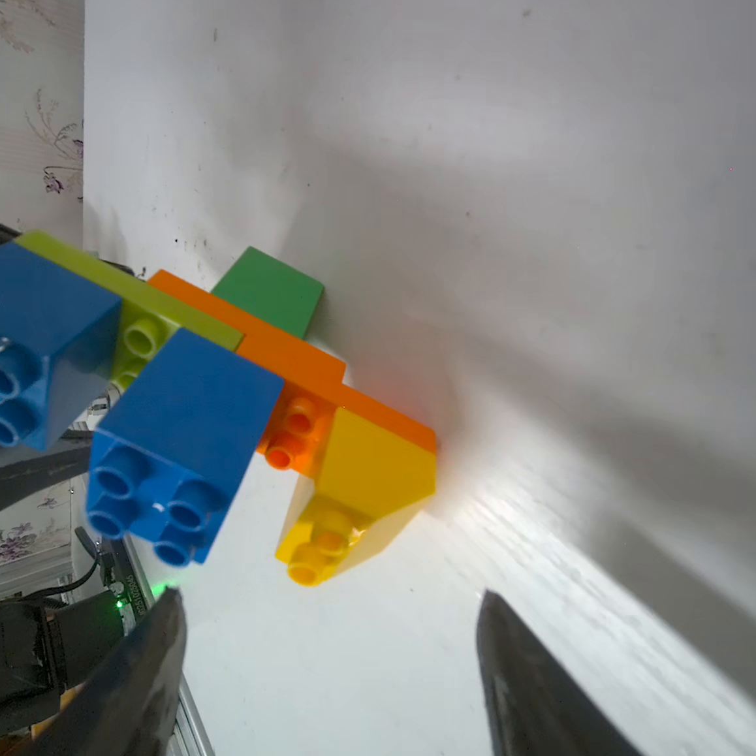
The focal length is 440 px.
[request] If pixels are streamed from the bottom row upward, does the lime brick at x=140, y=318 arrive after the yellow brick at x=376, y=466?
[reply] yes
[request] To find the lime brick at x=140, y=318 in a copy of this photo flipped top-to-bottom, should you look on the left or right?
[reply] left
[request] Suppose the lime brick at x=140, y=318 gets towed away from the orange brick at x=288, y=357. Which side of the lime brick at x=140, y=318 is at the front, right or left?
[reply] left
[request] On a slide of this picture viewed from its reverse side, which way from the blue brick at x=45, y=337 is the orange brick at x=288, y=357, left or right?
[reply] left
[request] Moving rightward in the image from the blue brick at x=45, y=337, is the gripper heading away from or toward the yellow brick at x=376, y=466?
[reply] toward
